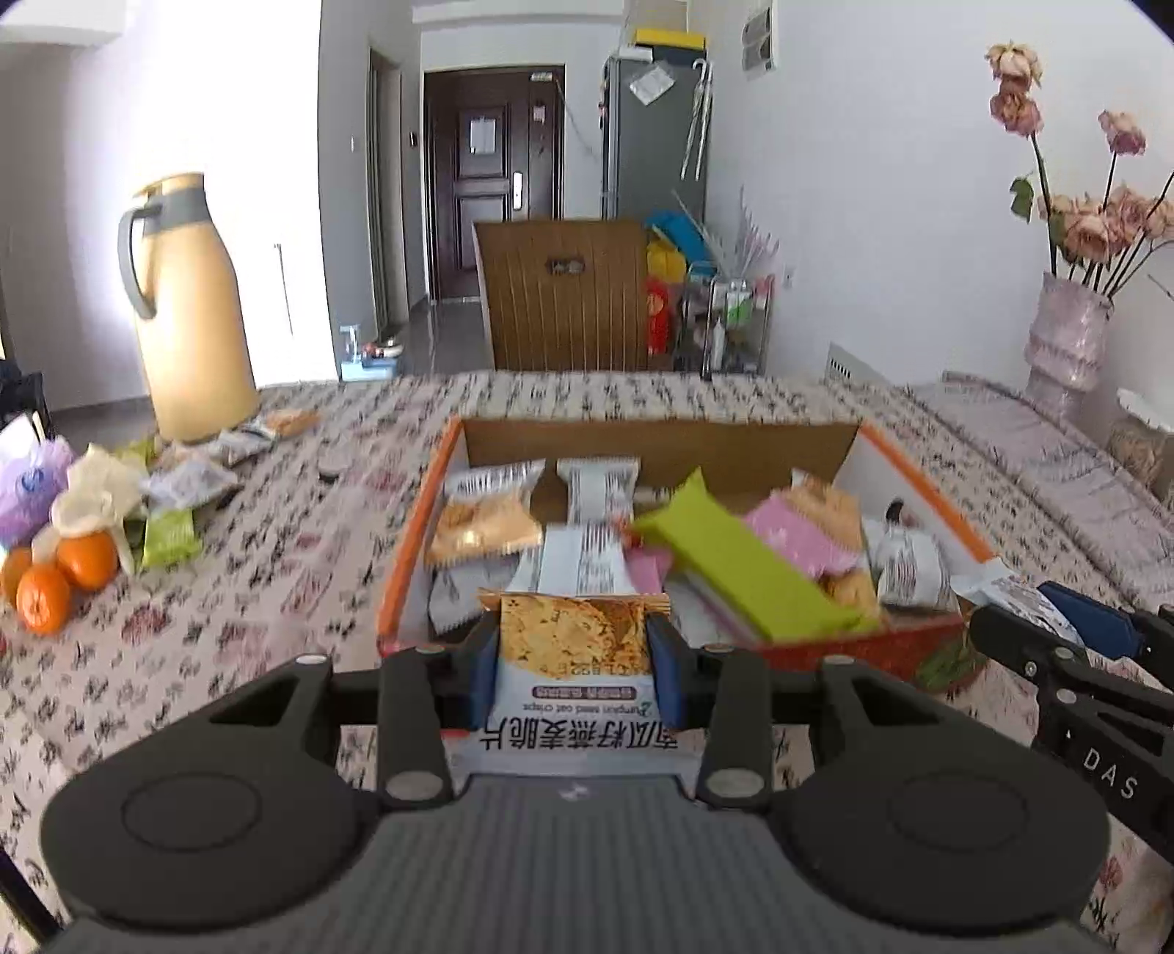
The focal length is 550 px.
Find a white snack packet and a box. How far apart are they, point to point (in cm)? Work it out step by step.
White snack packet: pixel (601, 485), depth ~ 38.4 cm
Box: pixel (743, 461), depth ~ 41.6 cm
Gap in the image plane ~ 11.5 cm
Depth gap = 41.6 - 38.4 = 3.2 cm
Straight-line distance = sqrt(gap in the image plane**2 + depth gap**2) = sqrt(11.5**2 + 3.2**2) = 11.9 cm
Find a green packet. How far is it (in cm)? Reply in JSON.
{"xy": [169, 541], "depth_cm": 33.3}
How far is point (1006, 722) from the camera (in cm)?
22.5
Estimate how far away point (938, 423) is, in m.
0.59
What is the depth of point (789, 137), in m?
1.57
